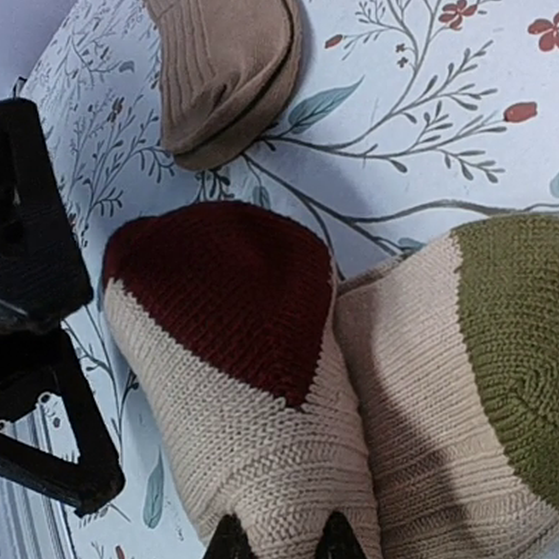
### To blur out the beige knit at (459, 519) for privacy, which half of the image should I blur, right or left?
right

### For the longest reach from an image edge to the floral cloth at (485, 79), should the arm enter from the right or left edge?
left

